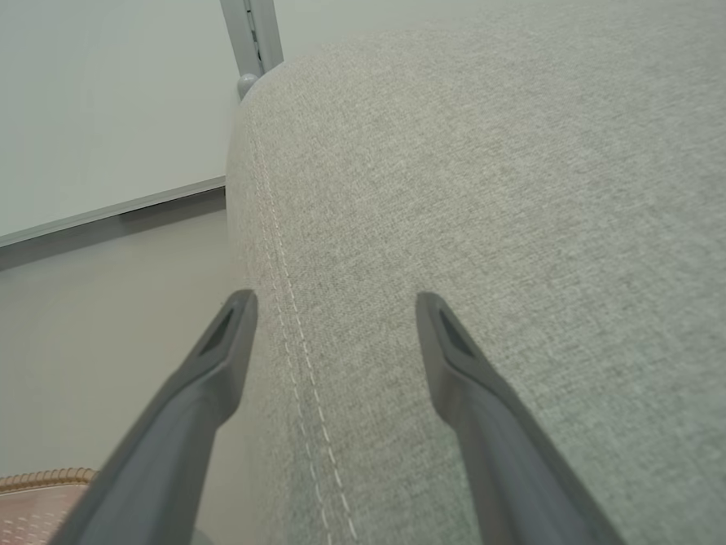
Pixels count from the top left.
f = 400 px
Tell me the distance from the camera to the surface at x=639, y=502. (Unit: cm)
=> 8.5cm
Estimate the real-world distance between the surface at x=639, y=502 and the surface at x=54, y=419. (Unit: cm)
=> 61.2cm
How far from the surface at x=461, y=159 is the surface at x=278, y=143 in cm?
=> 11.6cm
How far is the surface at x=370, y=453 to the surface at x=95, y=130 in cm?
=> 69.1cm
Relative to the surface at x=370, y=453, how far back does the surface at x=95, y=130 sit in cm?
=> 47.3cm
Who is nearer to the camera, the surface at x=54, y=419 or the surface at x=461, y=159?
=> the surface at x=461, y=159
